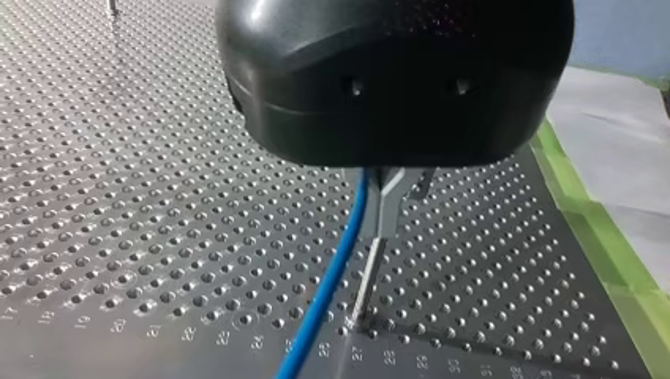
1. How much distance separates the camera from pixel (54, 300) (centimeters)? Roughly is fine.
28 centimeters.
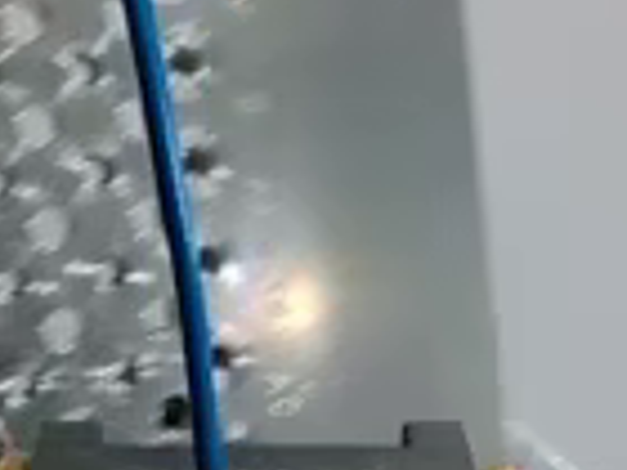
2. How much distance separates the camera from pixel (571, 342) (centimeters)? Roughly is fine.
30 centimeters.
